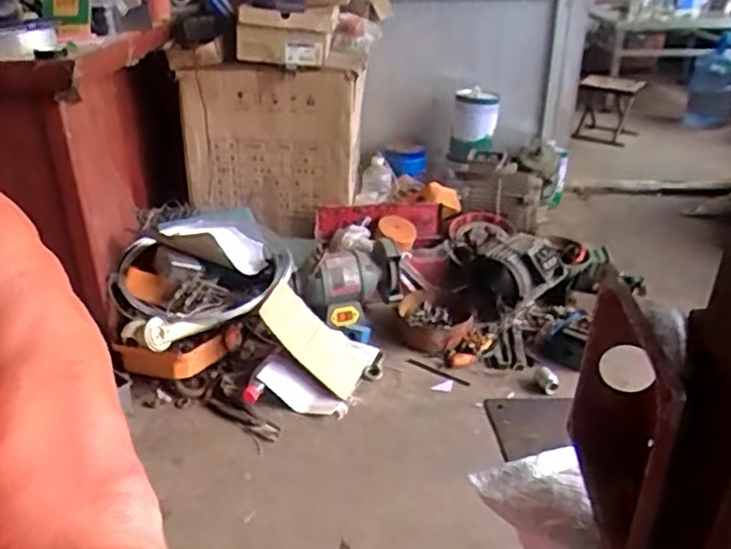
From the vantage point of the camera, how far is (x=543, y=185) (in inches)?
87.64

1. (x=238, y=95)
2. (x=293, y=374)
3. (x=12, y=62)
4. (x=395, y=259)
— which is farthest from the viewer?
(x=238, y=95)

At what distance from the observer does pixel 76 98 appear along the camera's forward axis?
126.0cm

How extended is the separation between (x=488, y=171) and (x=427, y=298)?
58.7cm

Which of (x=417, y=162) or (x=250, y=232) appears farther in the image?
(x=417, y=162)

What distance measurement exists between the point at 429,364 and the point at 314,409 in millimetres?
325

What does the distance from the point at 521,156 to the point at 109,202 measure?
1.31m

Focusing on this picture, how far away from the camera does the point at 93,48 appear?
4.689 feet

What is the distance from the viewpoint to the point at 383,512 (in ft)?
4.15

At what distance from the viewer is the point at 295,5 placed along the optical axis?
71.30 inches

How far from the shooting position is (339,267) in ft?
5.60

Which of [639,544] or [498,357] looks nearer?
[639,544]

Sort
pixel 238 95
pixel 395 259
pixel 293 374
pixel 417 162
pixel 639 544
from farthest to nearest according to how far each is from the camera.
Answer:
pixel 417 162, pixel 238 95, pixel 395 259, pixel 293 374, pixel 639 544

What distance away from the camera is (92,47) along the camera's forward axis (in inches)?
56.02

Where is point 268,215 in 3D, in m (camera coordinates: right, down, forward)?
(-0.298, -0.181, 2.028)

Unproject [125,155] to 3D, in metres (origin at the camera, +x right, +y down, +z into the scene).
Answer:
(-0.635, -0.315, 1.737)

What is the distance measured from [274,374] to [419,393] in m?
0.34

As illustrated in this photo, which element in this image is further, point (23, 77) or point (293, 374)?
point (293, 374)

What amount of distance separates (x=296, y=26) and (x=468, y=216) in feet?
2.51

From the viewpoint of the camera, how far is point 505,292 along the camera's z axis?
70.29 inches

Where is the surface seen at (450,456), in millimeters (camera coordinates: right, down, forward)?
(171, 369, 1332)

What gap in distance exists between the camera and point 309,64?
1839mm

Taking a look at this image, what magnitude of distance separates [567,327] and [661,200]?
102.5cm
